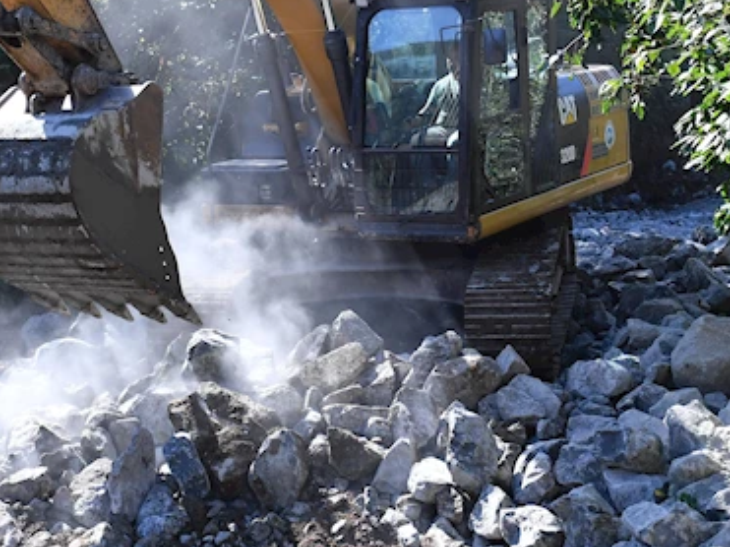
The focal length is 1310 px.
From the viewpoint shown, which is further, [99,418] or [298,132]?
[298,132]

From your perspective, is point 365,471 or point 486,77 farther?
point 486,77

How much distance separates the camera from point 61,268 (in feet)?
17.1

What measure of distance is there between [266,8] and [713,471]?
408cm

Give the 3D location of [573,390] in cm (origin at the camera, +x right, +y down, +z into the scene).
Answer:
(96, 54, 627)

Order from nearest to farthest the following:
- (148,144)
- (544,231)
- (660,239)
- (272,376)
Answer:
1. (148,144)
2. (272,376)
3. (544,231)
4. (660,239)

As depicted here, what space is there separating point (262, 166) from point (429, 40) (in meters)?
1.41

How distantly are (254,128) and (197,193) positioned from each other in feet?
1.88

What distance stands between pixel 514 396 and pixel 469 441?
2.15 ft

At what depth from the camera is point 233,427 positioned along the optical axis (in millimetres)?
5631

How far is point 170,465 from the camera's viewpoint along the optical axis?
18.0ft

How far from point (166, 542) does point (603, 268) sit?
15.6ft

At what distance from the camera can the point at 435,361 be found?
6255 mm

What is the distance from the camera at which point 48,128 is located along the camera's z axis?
16.6 feet

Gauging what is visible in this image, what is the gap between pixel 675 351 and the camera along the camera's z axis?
630 centimetres

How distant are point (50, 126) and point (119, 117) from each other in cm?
28

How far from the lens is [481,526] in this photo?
517 cm

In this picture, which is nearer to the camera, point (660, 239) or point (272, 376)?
point (272, 376)

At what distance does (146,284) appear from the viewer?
5.21 m

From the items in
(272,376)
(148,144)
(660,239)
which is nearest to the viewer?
(148,144)

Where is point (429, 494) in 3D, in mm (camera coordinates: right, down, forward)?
(252, 879, 5313)

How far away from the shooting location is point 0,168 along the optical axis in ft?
16.6

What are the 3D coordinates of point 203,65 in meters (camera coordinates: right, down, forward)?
(-1.46, -1.89, 11.74)
